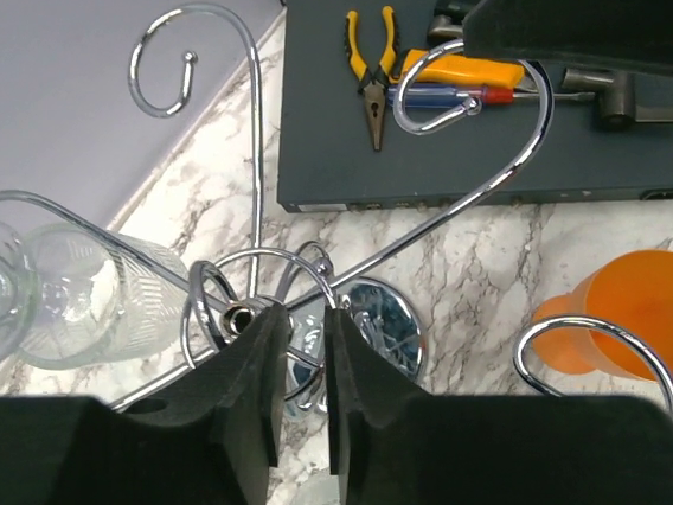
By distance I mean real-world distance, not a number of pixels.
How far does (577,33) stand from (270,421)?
0.137 meters

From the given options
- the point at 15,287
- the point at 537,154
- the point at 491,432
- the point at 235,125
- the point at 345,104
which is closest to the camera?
the point at 491,432

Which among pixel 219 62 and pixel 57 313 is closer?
pixel 57 313

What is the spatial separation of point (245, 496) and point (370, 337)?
0.370 m

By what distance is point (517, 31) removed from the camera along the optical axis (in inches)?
5.62

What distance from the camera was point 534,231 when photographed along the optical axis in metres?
0.472

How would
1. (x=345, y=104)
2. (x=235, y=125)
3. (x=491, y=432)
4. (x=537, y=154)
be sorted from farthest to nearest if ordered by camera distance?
(x=235, y=125), (x=345, y=104), (x=537, y=154), (x=491, y=432)

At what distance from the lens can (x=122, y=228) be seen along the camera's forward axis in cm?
54.9

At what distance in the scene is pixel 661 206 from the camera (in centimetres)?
45.9

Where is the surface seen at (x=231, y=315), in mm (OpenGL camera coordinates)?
(-34, -20, -149)

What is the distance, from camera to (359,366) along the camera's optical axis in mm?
94

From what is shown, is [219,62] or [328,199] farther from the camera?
[219,62]

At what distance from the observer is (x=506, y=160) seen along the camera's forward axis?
450 mm

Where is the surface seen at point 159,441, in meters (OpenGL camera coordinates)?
(-0.019, -0.020, -0.048)

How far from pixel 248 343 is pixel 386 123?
40.5 cm

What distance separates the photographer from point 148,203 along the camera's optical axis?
55.1 cm

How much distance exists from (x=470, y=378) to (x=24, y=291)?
15.13 inches

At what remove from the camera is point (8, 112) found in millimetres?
390

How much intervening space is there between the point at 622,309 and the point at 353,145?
0.284 meters

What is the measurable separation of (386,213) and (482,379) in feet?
0.633

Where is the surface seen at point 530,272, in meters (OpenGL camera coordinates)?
(0.192, -0.019, -0.464)

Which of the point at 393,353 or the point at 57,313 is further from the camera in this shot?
the point at 393,353

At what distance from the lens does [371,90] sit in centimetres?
47.7
